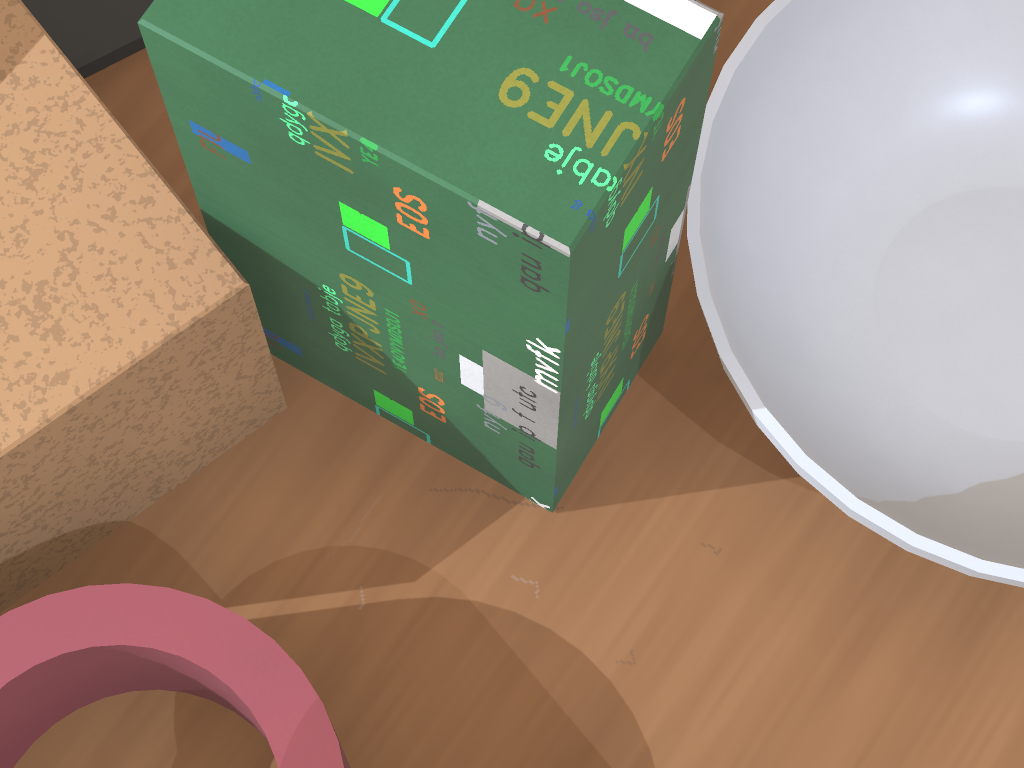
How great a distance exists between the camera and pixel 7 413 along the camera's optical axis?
1.387ft

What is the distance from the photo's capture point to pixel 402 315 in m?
0.43

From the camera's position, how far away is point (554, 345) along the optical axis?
1.296 ft

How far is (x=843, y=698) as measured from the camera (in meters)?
0.48

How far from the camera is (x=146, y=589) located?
0.44m

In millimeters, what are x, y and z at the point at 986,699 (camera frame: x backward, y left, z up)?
(-483, -116, -77)

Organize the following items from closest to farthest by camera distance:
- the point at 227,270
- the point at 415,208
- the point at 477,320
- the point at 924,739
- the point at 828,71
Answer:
the point at 415,208
the point at 477,320
the point at 227,270
the point at 924,739
the point at 828,71

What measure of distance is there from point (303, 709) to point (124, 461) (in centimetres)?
7.7

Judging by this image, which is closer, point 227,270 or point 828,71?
point 227,270

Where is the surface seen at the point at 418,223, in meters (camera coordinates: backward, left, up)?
(-0.378, 0.018, 0.031)

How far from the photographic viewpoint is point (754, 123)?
49.9 cm

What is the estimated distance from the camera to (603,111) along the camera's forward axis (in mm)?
361

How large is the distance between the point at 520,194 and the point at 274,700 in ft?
0.46

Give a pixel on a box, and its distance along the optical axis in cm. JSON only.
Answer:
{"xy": [449, 200], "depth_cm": 36.0}

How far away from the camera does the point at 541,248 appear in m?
0.36

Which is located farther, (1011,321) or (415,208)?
(1011,321)

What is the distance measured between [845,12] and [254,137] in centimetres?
18.5

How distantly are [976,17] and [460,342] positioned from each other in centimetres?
18.4
